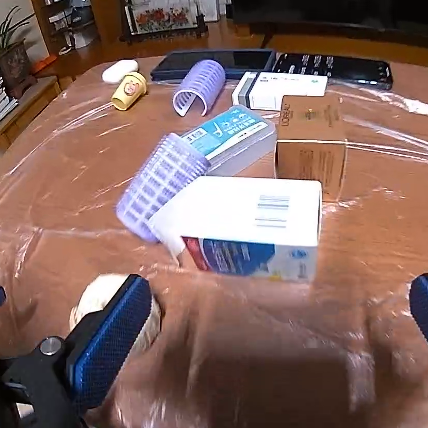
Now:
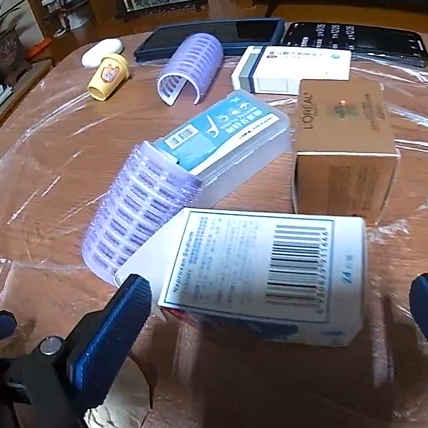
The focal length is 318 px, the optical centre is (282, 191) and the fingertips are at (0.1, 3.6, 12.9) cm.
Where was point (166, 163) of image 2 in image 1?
[187, 147]
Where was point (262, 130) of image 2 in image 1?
[255, 132]
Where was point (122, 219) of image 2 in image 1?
[152, 185]
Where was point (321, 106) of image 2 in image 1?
[295, 112]
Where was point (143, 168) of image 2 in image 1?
[170, 149]
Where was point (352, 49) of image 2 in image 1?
[330, 76]
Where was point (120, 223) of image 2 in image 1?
[151, 187]
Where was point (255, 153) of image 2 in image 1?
[249, 149]
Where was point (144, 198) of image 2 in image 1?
[170, 170]
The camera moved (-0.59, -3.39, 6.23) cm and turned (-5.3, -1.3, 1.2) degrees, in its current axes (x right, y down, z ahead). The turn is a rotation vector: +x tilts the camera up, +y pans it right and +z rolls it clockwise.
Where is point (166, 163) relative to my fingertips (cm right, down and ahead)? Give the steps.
In image 1: (187, 147)
Lens distortion: small
Corrected for the turn = (187, 147) rotated by (5.3, 1.3, -1.2) degrees = (192, 119)
Shift in y = 119 − 163 = -44 px
Pixels from centre = 119 − 191 = -72 px
Depth = (focal length × move down − pixels from centre × move ahead) / shift = (318 × (-3.39) − (-72) × 6.23) / (-44) = (-1078.02 − (-448.56)) / (-44) = -629.46 / (-44) = 14.3 cm
Right of the camera ≈ -5.5 cm
Down from the camera ≈ -1.3 cm
Offset = (right, down, depth) − fingertips = (-5.5, -1.3, 14.3) − (0.1, 3.6, 12.9) = (-5.6, -4.9, 1.4) cm
Between the fingers? no
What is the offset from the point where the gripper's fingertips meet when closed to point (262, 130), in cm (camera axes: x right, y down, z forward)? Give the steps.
In image 1: (255, 132)
Lens distortion: small
Corrected for the turn = (255, 132) rotated by (5.3, 1.3, -1.2) degrees = (260, 102)
Shift in y = 102 − 130 = -28 px
Pixels from centre = 102 − 191 = -89 px
Depth = (focal length × move down − pixels from centre × move ahead) / shift = (318 × (-3.39) − (-89) × 6.23) / (-28) = (-1078.02 − (-554.47)) / (-28) = -523.55 / (-28) = 18.7 cm
Right of the camera = (x − centre x) × depth / focal length = (262 − 282) × 18.7 / 318 = -1.2 cm
Down from the camera = (y − centre y) × depth / focal length = (130 − 191) × 18.7 / 318 = -3.6 cm
Offset = (right, down, depth) − fingertips = (-1.2, -3.6, 18.7) − (0.1, 3.6, 12.9) = (-1.3, -7.2, 5.8) cm
Between the fingers? no
